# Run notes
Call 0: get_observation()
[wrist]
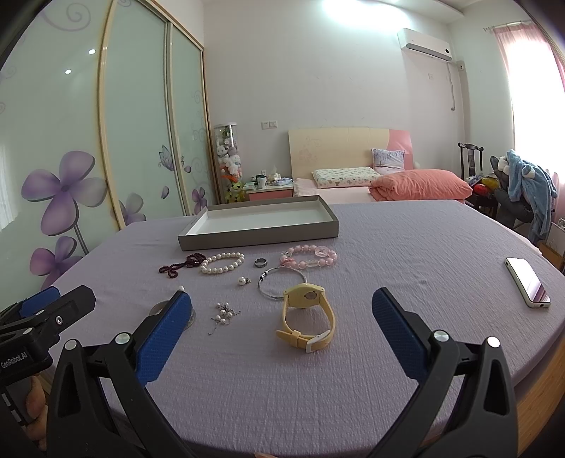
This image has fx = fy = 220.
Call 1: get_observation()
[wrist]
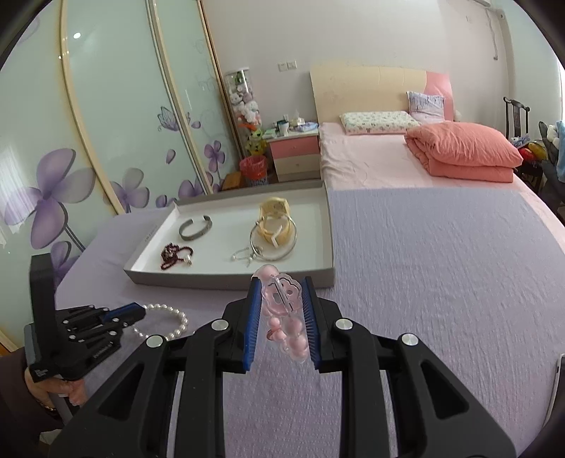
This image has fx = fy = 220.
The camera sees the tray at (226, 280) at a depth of 9.8 inches.
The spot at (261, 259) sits 11.6 inches from the camera.
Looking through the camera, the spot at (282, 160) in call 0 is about 93.6 inches away.
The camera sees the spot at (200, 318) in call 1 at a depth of 9.4 inches.
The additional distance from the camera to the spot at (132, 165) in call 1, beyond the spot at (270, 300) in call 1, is 31.5 inches.
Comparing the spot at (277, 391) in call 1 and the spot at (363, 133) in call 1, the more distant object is the spot at (363, 133) in call 1.
